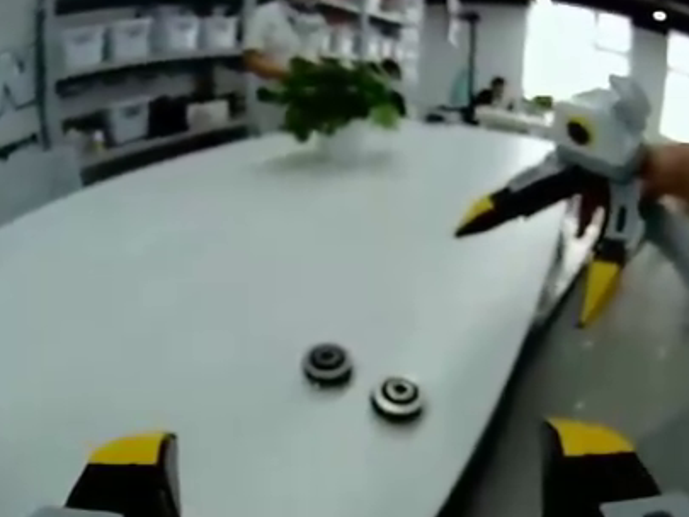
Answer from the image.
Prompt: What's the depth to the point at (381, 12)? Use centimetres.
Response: 330.4 cm

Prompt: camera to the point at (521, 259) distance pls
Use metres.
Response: 0.498 m

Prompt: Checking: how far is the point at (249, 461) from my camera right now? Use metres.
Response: 0.230 m

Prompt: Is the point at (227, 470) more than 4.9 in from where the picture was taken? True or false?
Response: true

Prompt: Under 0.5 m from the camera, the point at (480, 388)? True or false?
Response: true

